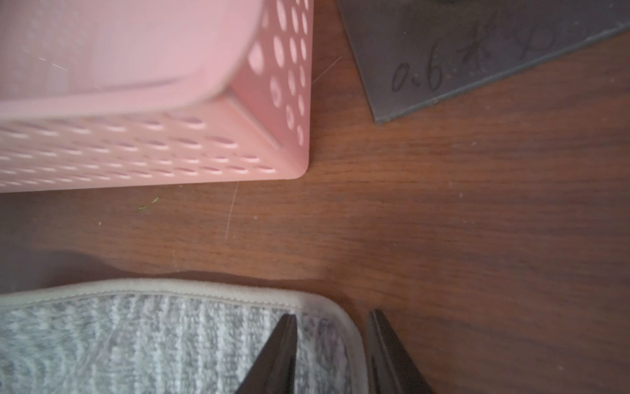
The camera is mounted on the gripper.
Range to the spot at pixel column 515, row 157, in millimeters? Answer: 101 millimeters
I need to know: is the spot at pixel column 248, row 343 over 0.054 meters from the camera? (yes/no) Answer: yes
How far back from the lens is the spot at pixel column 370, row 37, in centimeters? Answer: 12.8 centimeters
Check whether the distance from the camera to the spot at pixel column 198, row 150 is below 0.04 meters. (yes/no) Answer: no
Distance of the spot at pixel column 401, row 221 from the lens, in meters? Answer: 0.110 meters
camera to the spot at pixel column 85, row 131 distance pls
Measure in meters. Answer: 0.071 meters
